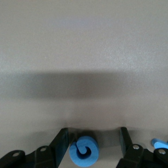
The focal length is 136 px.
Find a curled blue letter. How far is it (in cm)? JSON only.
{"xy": [84, 151], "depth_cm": 14.5}
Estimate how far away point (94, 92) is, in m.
0.15
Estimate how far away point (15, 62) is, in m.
0.14
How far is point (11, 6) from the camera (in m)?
0.14
